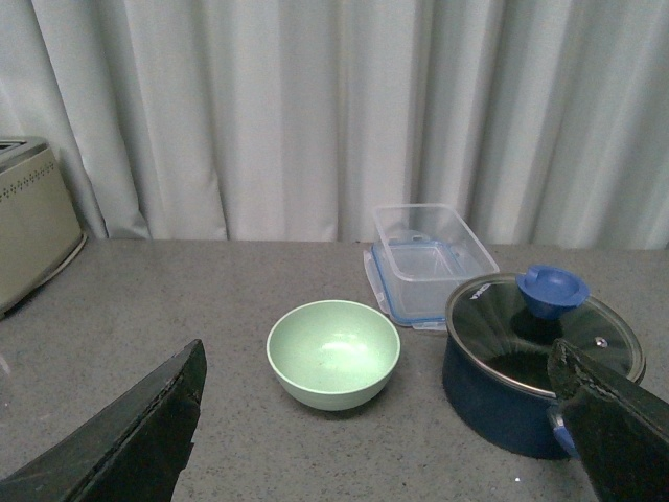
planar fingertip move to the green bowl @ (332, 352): 1.1 centimetres to the left, 26.7 centimetres down
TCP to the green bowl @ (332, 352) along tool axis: 28.4 centimetres
